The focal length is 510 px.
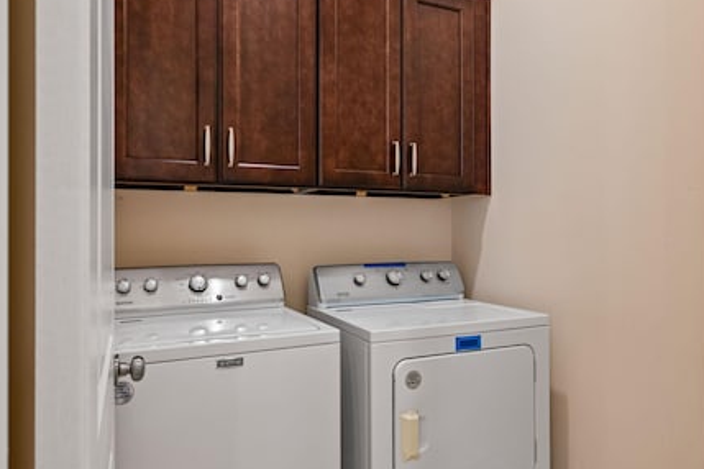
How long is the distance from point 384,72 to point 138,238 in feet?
3.86

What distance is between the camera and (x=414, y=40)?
6.95 ft

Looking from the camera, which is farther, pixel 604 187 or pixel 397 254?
pixel 397 254

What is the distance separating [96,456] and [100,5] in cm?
51

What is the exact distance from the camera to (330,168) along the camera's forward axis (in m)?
1.95

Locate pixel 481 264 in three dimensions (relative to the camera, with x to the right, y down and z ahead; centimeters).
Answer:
(61, 15, 240)

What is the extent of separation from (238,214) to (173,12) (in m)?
0.80

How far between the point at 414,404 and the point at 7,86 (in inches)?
60.7

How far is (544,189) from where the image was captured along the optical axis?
205cm

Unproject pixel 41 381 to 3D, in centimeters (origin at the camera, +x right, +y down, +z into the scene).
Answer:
(-22, 10, 35)

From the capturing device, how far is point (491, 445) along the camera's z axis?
69.9 inches

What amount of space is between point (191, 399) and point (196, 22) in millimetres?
1242

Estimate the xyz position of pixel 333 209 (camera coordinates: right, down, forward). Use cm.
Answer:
(-8, -12, 234)

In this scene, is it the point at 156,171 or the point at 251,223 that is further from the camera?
the point at 251,223

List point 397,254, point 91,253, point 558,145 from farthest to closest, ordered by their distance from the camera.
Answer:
point 397,254
point 558,145
point 91,253

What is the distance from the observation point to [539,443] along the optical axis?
1870 millimetres

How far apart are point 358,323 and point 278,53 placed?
1.03m

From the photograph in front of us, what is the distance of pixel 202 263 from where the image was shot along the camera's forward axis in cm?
209

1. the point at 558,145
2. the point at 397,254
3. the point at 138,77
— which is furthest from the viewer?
the point at 397,254

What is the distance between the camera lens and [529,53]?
211 centimetres

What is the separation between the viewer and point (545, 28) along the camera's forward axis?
6.67 feet

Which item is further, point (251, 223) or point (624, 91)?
point (251, 223)

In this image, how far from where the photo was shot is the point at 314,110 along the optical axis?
1.94m
